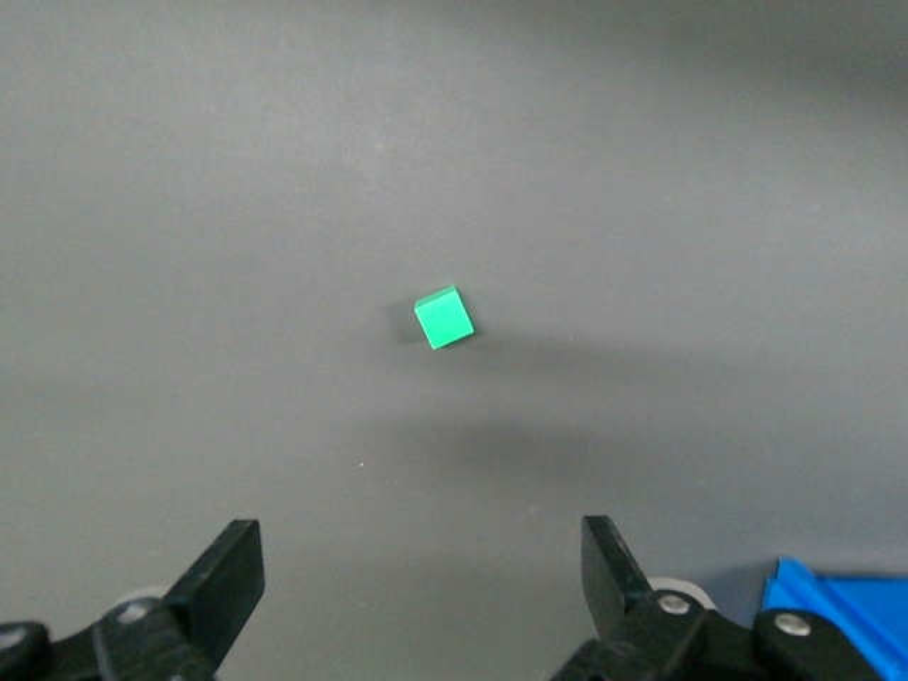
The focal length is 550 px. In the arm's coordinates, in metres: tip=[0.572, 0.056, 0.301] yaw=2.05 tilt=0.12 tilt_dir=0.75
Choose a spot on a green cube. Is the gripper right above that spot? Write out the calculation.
Green cube: pixel (443, 315)
Going straight down, the gripper lands at: (434, 348)
Gap right in the picture ≈ 0.009 m
Gap up in the picture ≈ 0.032 m
Picture right, in the arm's axes = (cos(yaw), sin(yaw)) = (cos(2.05), sin(2.05)) = (-0.461, 0.887)
Picture up, in the arm's axes = (-sin(yaw), cos(yaw)) = (-0.887, -0.461)
Move = gap right * picture right + gap up * picture up = 0.009 * (-0.461, 0.887) + 0.032 * (-0.887, -0.461) = (-0.033, -0.007) m
Target = tip + move = (0.572, 0.056) + (-0.033, -0.007) = (0.539, 0.049) m
Distance to move = sqrt((-0.033)^2 + (-0.007)^2) = 0.034 m
Lined up (within 0.02 m)? 0.034 >= 0.02, so no
